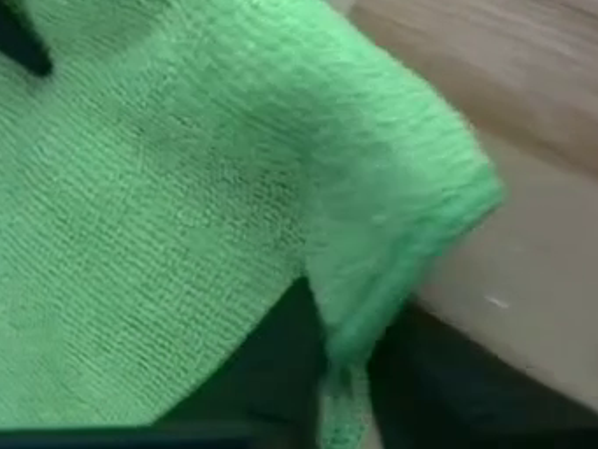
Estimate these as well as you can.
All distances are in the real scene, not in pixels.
Tell me the distance between the spot at [48, 262] and the spot at [35, 51]. That's roughly 4.9 cm.
Tell me the distance between the spot at [106, 197] and the spot at [221, 283]. That's roughly 3.4 cm.
Tell me the distance between the spot at [211, 204] and the spot at [334, 88]. That's roughly 3.7 cm.
How far is the spot at [211, 204] from where the picture was taken? Roughly 11.6 cm.
How far is the spot at [48, 262] from me, looking through this camera? About 13.8 cm from the camera.
Give me the depth of the spot at [106, 197]. Maybe 12.7 cm.
From where this photo was taken, how far away is the spot at [30, 186]? Approximately 13.7 cm.
